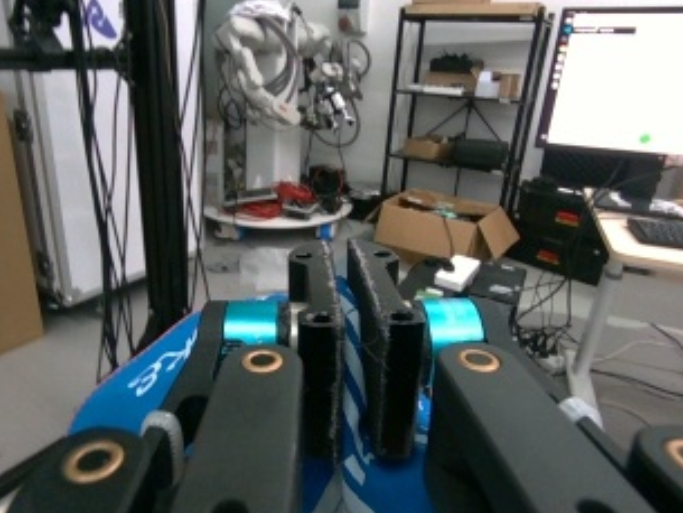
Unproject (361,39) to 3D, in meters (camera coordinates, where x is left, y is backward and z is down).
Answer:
(-0.120, -3.160, -1.399)

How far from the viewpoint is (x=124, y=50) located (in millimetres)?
1003

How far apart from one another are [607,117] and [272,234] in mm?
1905

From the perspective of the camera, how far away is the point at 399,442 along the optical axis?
8.6 cm

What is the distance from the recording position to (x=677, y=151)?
1.374 m

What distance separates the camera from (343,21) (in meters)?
3.174

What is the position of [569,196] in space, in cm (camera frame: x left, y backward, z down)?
(-113.7, -258.1, -30.4)

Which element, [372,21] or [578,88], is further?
[372,21]

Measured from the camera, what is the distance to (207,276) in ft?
7.629

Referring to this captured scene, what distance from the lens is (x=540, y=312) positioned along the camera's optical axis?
2.287 meters

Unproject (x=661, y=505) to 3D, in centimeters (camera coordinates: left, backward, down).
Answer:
(-3.2, -5.3, 2.5)

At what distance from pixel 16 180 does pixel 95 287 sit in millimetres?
495

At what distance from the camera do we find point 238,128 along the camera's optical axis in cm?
294.6

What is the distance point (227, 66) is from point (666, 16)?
188.2cm

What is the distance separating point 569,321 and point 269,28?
2075mm

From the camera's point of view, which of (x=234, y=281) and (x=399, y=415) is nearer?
(x=399, y=415)

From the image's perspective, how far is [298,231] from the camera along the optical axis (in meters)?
2.964

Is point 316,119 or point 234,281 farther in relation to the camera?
point 316,119

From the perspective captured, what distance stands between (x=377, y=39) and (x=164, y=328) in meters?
2.535

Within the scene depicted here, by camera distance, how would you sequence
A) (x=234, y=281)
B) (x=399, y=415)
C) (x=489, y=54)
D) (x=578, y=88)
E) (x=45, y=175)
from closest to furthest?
(x=399, y=415), (x=578, y=88), (x=45, y=175), (x=234, y=281), (x=489, y=54)

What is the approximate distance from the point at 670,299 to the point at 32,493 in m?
1.852

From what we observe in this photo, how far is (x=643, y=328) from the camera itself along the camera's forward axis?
223.5 cm

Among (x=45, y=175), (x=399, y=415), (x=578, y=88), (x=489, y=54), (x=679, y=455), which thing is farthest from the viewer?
(x=489, y=54)
